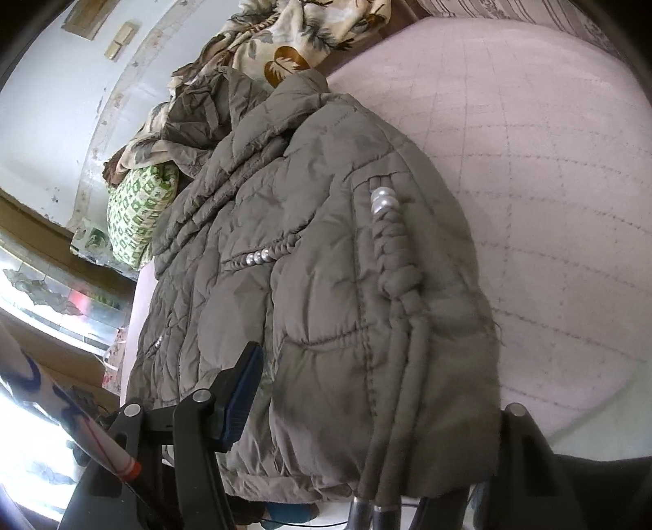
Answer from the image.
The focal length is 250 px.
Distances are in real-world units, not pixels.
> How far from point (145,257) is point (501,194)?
103.6 centimetres
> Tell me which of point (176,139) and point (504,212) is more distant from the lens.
I think point (176,139).
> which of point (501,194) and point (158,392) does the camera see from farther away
Point (158,392) is farther.
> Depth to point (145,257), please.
Depth: 78.9 centimetres.
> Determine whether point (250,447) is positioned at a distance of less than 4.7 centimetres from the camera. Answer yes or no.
No.
